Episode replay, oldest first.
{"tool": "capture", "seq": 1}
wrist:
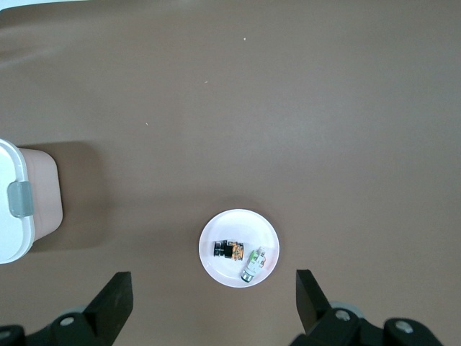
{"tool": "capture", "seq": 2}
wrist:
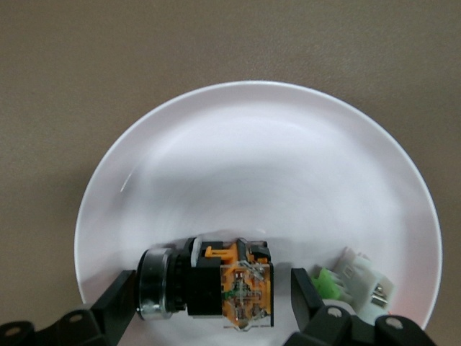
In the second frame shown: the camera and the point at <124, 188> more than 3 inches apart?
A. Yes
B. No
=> A
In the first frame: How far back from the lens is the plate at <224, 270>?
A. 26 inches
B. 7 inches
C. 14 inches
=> A
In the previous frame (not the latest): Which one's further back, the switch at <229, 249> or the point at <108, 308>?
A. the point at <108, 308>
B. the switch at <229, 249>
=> B
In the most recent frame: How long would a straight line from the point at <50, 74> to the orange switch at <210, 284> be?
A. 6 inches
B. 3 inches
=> A
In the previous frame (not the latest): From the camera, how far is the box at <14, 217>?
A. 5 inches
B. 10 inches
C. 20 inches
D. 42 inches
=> C
